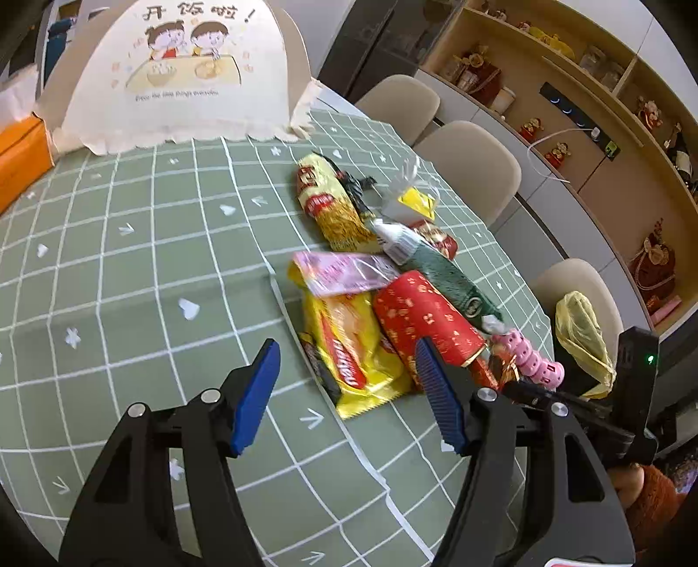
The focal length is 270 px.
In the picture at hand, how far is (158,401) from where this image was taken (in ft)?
0.399

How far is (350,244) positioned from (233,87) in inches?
11.21

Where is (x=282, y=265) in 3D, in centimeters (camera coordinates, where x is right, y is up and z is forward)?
(-5.3, 1.1, 22.0)

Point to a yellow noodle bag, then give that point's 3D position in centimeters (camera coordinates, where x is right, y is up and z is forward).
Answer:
[332, 205], at (-1.3, 7.0, 24.8)

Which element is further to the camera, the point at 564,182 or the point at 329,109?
the point at 564,182

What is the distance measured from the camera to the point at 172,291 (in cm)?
16.5

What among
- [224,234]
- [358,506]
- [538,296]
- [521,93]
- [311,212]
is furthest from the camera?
[521,93]

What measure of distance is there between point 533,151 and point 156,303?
1.184 metres

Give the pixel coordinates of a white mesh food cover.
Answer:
(183,74)

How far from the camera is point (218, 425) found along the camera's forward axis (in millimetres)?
62

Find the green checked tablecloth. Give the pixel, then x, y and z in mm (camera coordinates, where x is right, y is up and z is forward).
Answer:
(131,262), at (-168, 13, 159)

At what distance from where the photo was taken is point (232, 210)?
231mm

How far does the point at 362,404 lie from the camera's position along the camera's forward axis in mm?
174

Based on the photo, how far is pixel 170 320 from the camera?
154 millimetres

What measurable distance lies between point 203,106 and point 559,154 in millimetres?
1333

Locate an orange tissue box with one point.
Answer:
(22,157)

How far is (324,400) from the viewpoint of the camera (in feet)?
0.558

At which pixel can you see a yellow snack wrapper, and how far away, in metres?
(349, 349), 0.183 metres

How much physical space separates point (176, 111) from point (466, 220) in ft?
1.598

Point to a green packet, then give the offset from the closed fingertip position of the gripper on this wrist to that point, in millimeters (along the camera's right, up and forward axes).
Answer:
(449,279), offset (95, 34, 101)

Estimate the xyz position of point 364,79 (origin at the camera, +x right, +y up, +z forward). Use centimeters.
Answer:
(11.4, 121.4, 129.9)

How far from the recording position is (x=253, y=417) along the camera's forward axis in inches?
2.93

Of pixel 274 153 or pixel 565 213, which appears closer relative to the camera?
pixel 274 153
